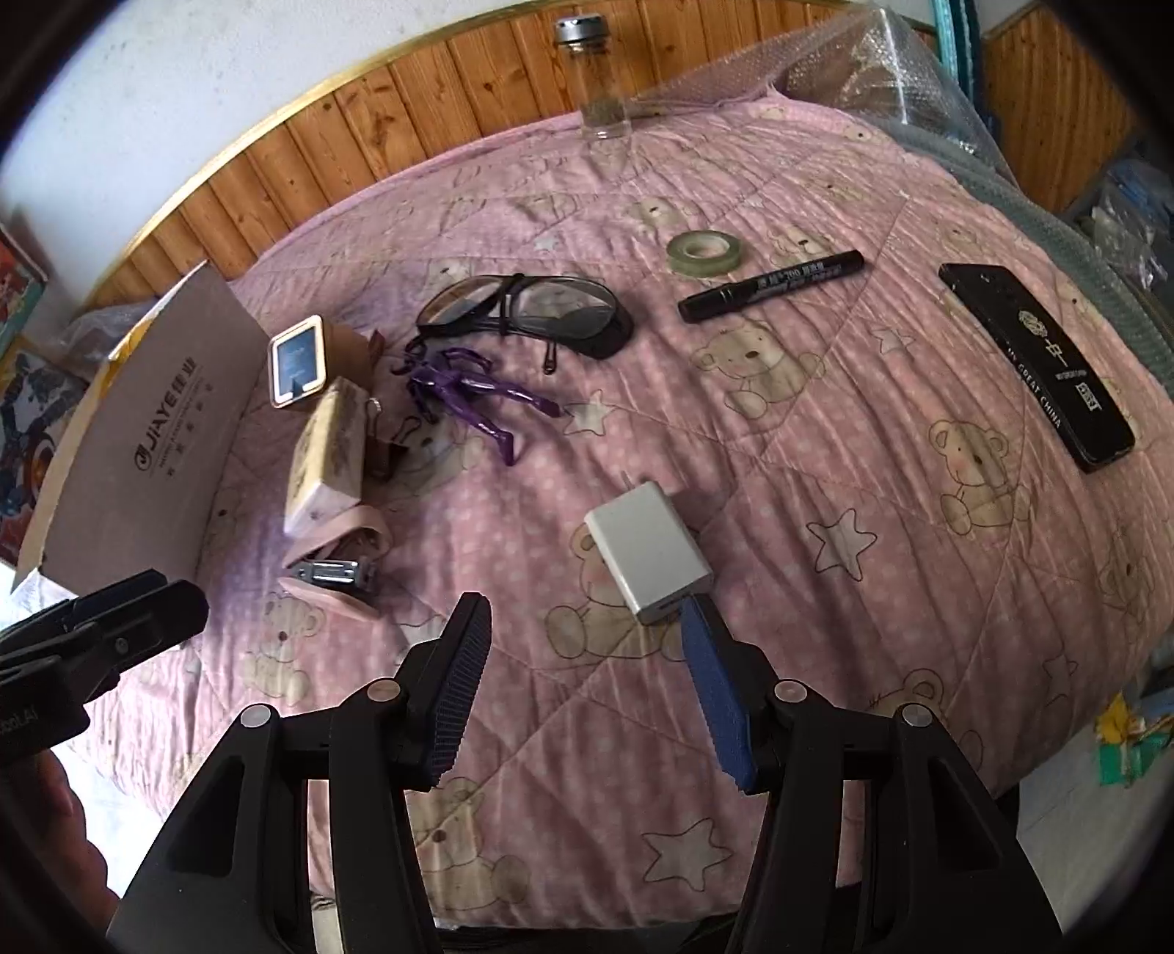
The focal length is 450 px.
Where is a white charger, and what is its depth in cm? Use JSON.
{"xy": [650, 551], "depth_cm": 15.1}
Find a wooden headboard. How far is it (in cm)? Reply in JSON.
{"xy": [348, 137], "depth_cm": 46.8}
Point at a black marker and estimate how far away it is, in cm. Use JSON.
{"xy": [715, 303], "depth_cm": 22.5}
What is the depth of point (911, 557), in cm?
14.0
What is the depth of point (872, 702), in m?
0.119
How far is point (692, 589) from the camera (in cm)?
14.5
